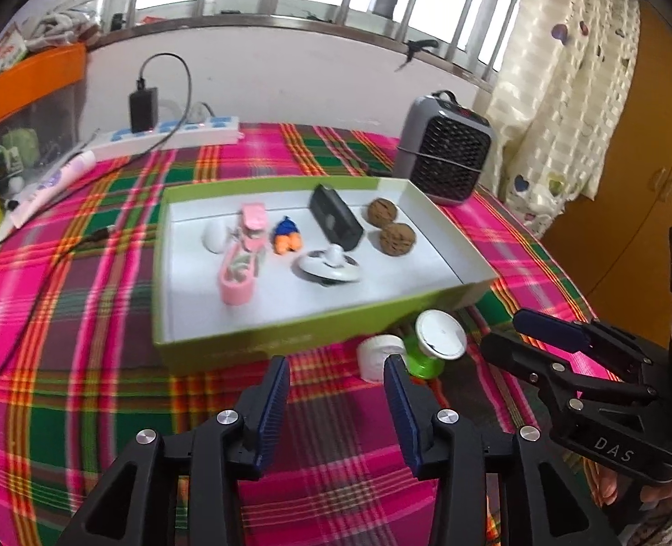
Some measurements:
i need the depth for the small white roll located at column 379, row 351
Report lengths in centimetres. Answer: Approx. 14.6 centimeters.
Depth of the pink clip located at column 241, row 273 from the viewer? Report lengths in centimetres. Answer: Approx. 17.1 centimeters.
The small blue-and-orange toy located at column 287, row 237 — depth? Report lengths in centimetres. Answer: Approx. 21.0 centimeters.
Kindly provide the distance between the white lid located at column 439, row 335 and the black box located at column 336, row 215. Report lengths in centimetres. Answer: Approx. 12.4 centimeters.
